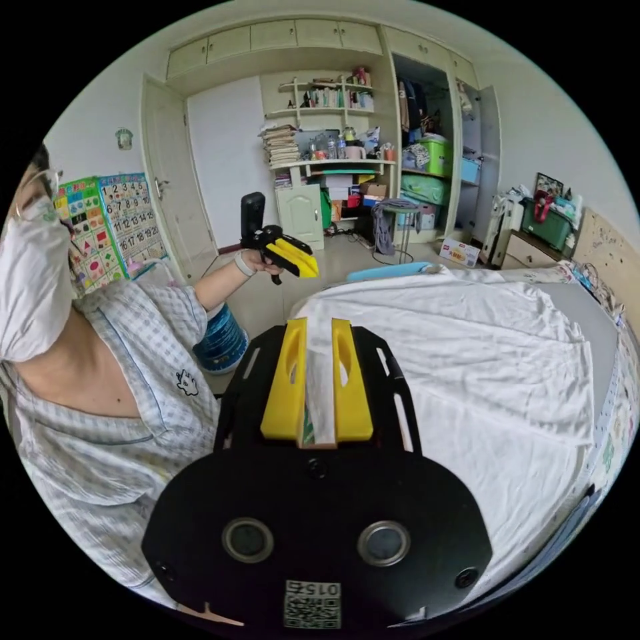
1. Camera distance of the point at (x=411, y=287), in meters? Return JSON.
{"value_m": 0.39}
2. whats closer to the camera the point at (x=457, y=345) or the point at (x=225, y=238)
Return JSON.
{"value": "point at (x=457, y=345)"}
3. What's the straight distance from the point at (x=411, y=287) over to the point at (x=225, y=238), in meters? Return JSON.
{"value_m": 2.44}
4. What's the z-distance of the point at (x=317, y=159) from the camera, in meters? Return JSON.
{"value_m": 1.35}
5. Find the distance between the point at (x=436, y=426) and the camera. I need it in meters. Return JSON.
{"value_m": 0.17}
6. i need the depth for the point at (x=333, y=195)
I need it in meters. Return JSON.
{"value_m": 1.70}
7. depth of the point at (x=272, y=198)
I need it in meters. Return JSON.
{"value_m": 1.88}
